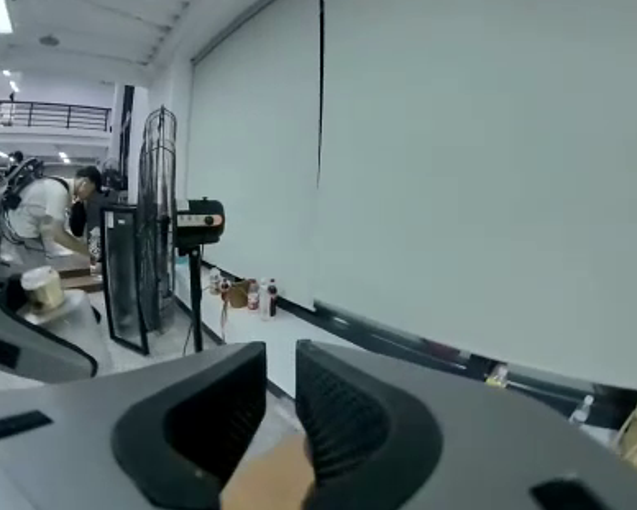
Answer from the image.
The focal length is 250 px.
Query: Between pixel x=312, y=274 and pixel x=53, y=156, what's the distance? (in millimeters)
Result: About 8139 mm apart.
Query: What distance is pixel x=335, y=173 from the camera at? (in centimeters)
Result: Estimated at 116.4 cm.
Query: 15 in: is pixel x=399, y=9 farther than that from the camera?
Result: yes
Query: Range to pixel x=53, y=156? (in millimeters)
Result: Looks like 4171 mm.
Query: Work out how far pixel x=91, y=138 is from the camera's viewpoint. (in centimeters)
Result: Its depth is about 470.6 cm.
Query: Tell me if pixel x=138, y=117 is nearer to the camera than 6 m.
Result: yes
